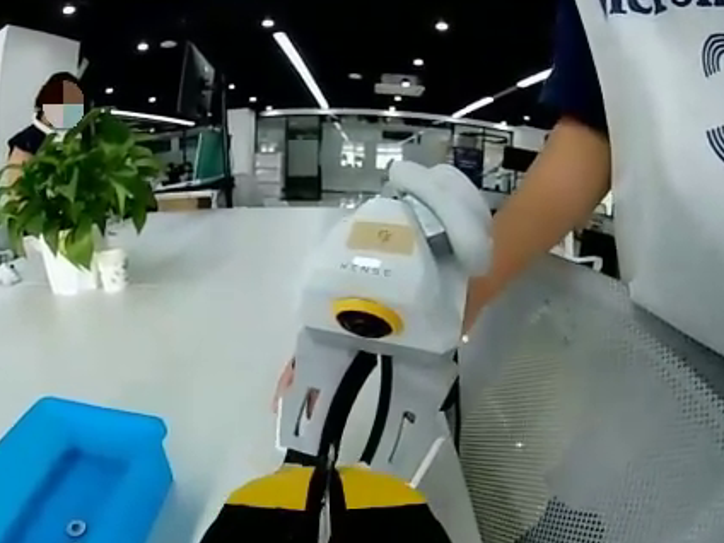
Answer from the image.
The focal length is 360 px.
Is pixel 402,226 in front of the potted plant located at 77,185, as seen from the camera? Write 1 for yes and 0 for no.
1

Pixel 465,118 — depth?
5.273m

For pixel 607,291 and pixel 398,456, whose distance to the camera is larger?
Pixel 607,291

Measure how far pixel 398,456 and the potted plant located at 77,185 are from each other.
0.587m

